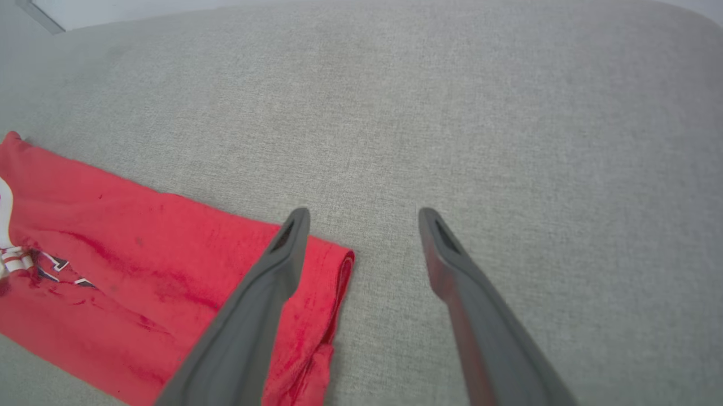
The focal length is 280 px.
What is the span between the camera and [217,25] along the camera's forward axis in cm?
34.8

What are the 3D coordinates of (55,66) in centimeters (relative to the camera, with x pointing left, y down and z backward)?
(47.5, -20.8, -40.3)

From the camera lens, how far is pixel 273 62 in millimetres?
280

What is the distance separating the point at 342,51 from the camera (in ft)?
0.888

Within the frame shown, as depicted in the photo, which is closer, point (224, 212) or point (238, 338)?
point (238, 338)

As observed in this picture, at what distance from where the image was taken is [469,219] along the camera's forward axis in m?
0.180

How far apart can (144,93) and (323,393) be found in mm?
348

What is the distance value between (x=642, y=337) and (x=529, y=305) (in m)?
0.060

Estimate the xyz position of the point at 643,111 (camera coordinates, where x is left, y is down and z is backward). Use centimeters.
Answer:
(-21.1, -6.6, -19.4)

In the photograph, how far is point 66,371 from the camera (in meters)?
0.189

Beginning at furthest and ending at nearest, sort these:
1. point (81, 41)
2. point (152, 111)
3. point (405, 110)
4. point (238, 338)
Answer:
point (81, 41)
point (152, 111)
point (405, 110)
point (238, 338)

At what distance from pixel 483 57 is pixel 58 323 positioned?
0.412 meters

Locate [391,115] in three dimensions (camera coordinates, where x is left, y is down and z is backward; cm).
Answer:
(-2.6, -6.8, -22.3)

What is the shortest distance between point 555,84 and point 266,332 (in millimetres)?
262

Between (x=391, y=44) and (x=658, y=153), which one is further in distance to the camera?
(x=391, y=44)

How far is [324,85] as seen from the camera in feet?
0.822

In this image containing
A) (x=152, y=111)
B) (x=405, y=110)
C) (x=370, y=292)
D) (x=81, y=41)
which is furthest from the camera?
(x=81, y=41)

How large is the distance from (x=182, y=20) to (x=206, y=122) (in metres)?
0.246

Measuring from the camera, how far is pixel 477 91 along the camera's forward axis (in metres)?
0.221

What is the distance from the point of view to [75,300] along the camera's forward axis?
207 millimetres

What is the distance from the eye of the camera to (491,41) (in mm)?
245

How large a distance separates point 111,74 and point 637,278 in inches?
21.76

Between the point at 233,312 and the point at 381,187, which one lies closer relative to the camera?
the point at 233,312
